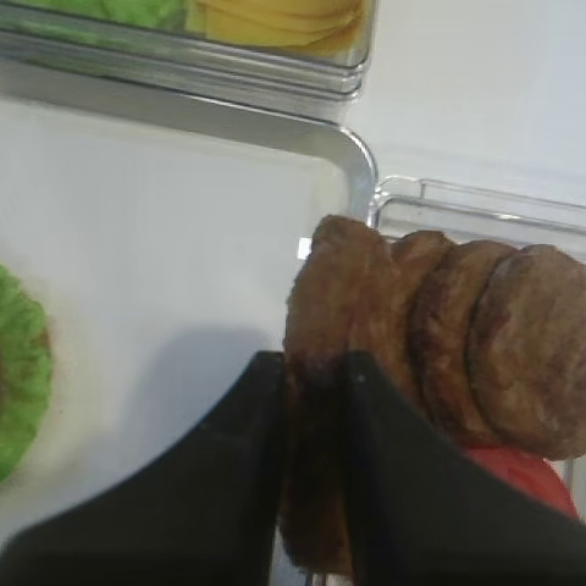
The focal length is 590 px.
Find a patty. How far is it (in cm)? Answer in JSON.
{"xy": [541, 353], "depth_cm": 23.9}
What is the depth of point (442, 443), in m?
0.082
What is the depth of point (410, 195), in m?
0.262
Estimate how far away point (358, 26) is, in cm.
25.6
